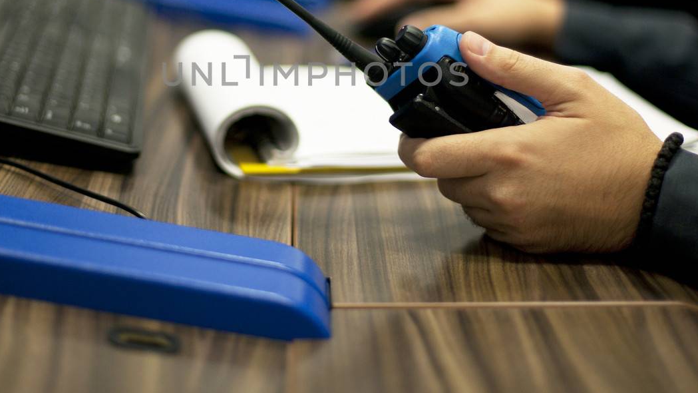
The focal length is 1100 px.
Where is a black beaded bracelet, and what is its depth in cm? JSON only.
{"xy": [657, 184], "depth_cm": 61.0}
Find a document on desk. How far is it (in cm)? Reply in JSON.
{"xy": [318, 115], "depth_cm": 71.8}
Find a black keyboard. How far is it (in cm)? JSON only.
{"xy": [40, 72], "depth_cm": 67.8}
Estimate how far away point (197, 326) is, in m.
0.528
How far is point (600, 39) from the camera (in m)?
0.862
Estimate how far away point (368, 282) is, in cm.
57.8
